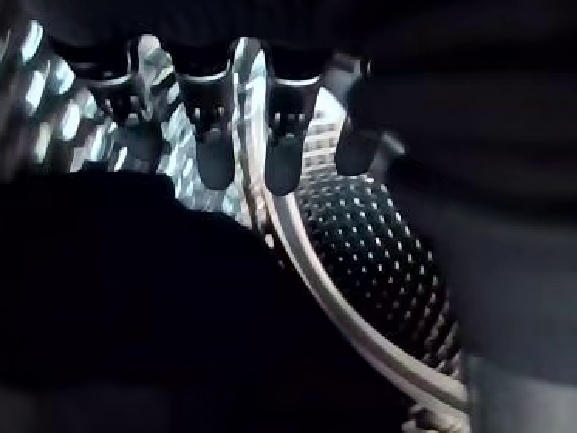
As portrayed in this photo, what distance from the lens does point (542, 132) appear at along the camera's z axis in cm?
5.4

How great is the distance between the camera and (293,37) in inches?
2.76

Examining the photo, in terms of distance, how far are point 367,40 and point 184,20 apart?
28 millimetres

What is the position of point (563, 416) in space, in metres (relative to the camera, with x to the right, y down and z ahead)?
(0.043, 0.031, 0.076)

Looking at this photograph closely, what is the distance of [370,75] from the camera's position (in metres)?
0.066

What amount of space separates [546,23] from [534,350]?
0.148 ft

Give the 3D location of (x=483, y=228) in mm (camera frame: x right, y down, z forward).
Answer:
(25, 2, 64)

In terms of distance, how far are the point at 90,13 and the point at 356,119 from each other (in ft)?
0.143

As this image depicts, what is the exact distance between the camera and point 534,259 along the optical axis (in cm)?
6.3

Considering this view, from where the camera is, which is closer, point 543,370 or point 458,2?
point 458,2

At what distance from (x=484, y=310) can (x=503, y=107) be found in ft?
0.105

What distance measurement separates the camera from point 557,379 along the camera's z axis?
72mm

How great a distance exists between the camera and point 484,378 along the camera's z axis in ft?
0.266

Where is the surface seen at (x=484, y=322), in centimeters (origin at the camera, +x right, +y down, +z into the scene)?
(3.0, 1.6, 7.4)

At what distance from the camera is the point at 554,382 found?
7.3 cm

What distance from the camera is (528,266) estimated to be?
64 millimetres

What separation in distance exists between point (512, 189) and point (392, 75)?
0.066ft

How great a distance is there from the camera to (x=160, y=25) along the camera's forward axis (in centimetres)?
7.6
